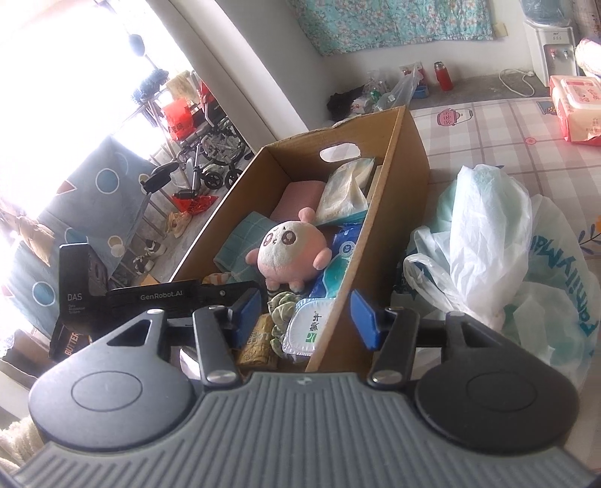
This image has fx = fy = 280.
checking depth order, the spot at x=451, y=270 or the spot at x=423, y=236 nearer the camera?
the spot at x=451, y=270

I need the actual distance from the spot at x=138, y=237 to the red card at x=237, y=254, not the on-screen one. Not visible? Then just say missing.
missing

